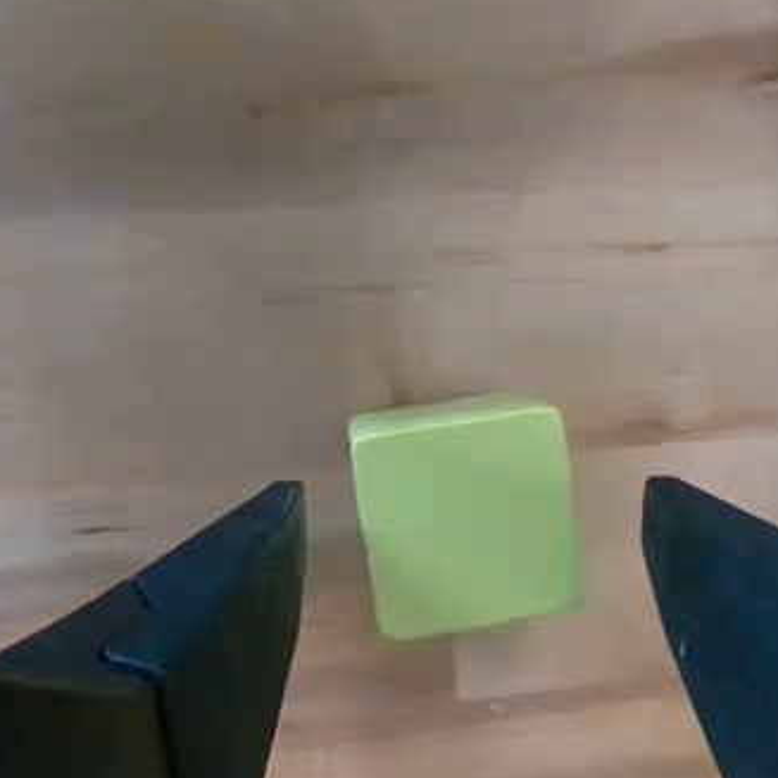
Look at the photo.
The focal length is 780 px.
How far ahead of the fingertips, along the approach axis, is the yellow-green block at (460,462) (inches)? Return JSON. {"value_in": 0.2}
